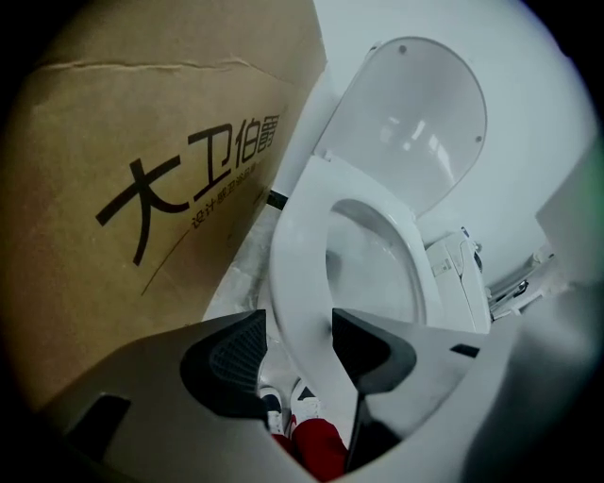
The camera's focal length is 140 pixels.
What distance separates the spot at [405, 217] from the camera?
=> Around 317 mm.
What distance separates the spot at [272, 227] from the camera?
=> Around 646 mm.
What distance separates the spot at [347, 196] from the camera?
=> Around 251 mm.
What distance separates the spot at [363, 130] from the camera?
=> Around 241 mm.
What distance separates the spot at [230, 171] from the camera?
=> Around 187 mm.
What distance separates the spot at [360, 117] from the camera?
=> Around 223 mm.
